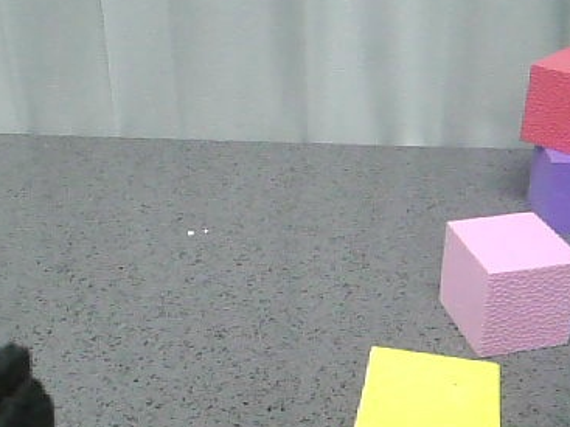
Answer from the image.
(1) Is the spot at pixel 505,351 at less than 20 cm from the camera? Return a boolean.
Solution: False
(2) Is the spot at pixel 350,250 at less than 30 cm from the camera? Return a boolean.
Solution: False
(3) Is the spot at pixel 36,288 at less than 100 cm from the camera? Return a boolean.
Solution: True
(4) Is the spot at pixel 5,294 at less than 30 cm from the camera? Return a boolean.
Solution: False
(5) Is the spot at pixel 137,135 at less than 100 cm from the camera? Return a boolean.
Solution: True
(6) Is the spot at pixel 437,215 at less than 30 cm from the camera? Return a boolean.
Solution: False
